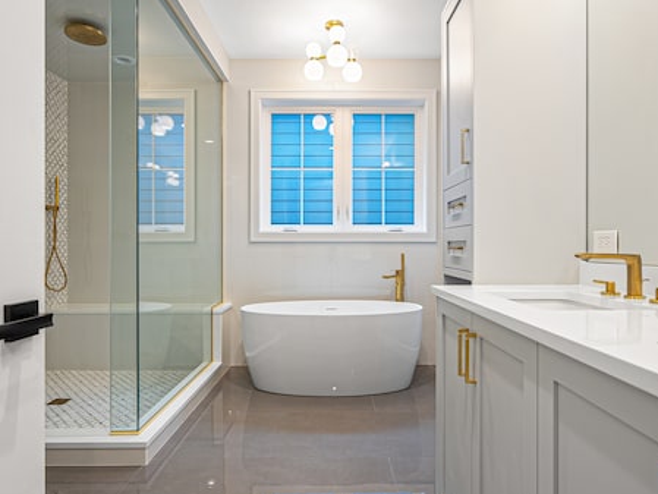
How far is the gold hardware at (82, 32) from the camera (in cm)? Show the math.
Edge pixels: (63, 27), (107, 38)
Actual size: about 23.3 cm
Size in pixels = sqrt((107 - 63)^2 + (38 - 27)^2) = 45 px
Focal length: about 480 px
Distance = focal length * actual size / size in pixels = 480 * 23.3 / 45 = 248.5 cm
